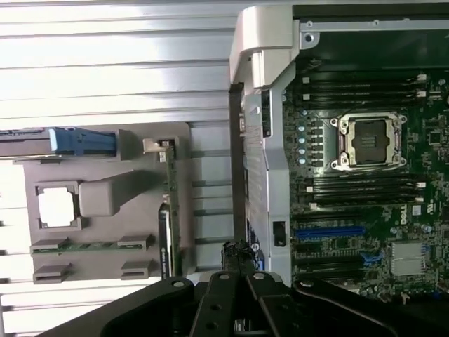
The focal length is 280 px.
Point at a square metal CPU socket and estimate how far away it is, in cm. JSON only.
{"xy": [368, 135], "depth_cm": 35.7}
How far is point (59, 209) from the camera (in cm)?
34.8
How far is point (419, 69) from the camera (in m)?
0.349
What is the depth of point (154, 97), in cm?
36.4
